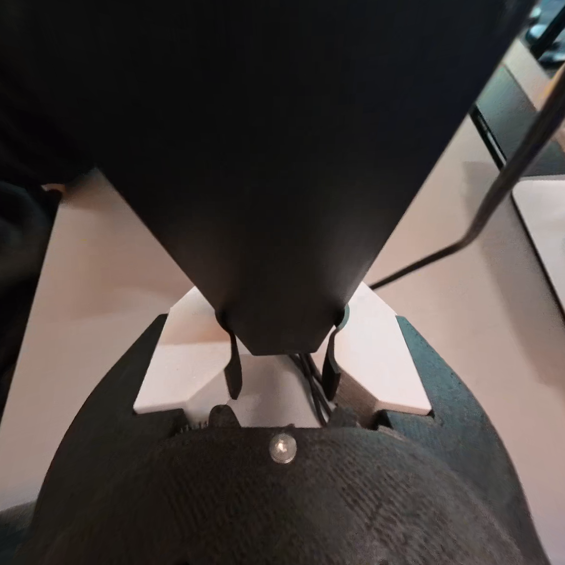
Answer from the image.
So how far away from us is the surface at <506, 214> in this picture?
Looking through the camera, the surface at <506, 214> is about 12.0 in away.
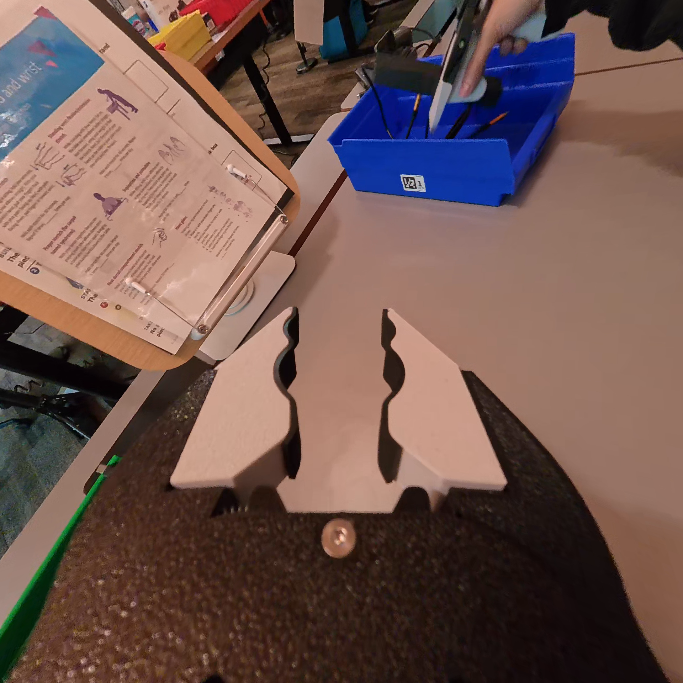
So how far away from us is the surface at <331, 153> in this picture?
Looking through the camera, the surface at <331, 153> is about 25.6 in away.
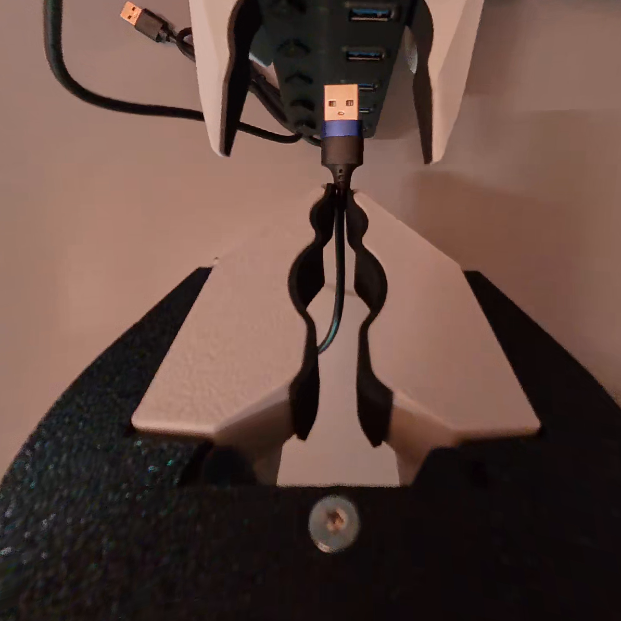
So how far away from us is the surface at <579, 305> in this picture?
Looking through the camera, the surface at <579, 305> is about 9.8 in away.
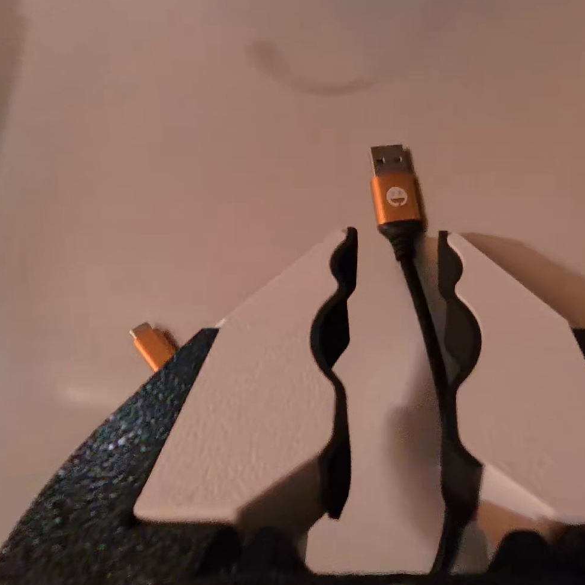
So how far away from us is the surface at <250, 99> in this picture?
Looking through the camera, the surface at <250, 99> is about 8.6 in away.
